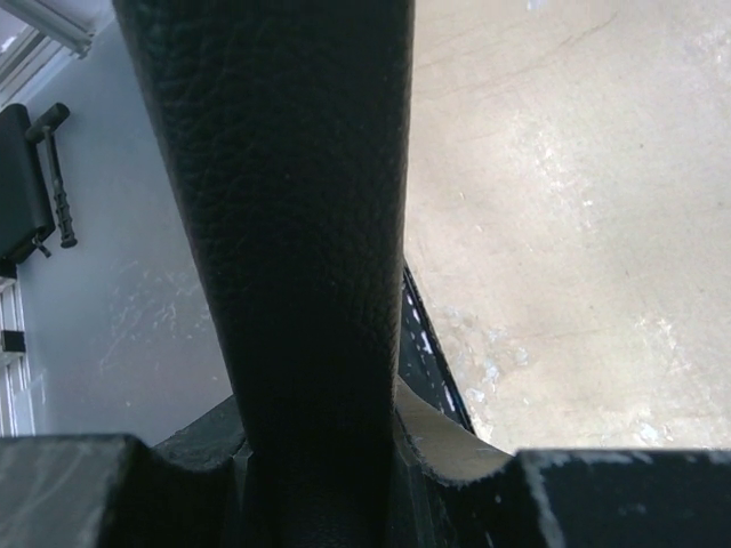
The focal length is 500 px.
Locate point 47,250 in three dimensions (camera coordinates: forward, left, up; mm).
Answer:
(626, 419, 31)

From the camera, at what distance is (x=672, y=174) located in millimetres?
339

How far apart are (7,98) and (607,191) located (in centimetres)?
85.7

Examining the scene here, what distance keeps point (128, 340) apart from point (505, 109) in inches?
17.54

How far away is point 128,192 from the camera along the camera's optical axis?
22.56 inches

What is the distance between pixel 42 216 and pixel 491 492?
725mm

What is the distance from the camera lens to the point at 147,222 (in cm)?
55.0

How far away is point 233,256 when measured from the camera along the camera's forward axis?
0.201 feet

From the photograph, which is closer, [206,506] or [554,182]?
[206,506]

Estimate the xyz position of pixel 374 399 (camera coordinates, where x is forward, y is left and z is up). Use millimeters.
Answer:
(82, -1, -21)

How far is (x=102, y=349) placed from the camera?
21.66 inches

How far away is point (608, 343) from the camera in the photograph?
0.338 m

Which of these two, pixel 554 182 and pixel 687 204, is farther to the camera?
pixel 554 182

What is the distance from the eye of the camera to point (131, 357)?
0.526 m

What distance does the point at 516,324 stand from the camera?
1.201 ft

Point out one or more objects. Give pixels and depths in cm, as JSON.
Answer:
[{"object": "pouch", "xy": [289, 206], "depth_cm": 5.9}]

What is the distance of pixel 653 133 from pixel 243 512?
0.377 m

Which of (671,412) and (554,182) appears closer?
(671,412)
